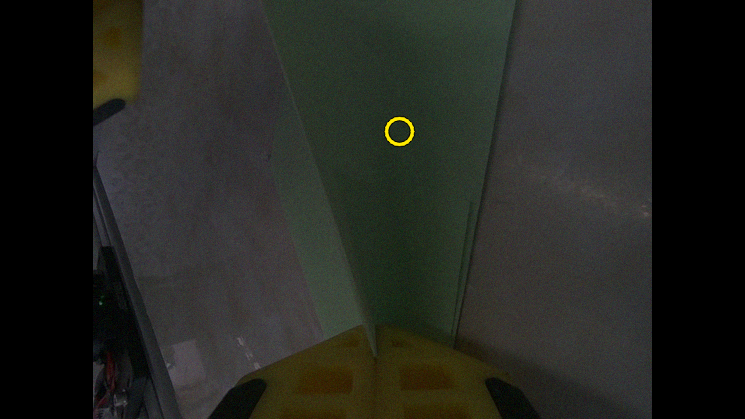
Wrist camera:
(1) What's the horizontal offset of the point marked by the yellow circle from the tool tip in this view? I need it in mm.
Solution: Right 7 mm.
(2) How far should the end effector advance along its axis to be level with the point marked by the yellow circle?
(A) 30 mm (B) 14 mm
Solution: A
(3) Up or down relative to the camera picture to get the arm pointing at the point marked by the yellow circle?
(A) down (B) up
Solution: B
